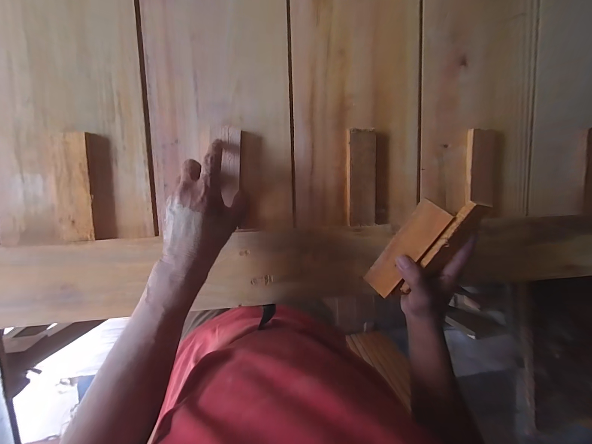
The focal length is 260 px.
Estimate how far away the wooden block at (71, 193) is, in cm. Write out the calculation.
Endpoints: (70, 132), (76, 242)
True size ≈ 15.5 cm
Size in the image = √((76 - 70)² + (242 - 132)²) = 110 px
Depth = focal length · true size / size in the image = 260 · 15.5 / 110 = 36.6 cm
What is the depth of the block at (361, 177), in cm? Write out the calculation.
Endpoints: (361, 128), (361, 226)
True size ≈ 15.6 cm
Size in the image = 226 - 128 = 98 px
Depth = focal length · true size / size in the image = 260 · 15.6 / 98 = 41.4 cm
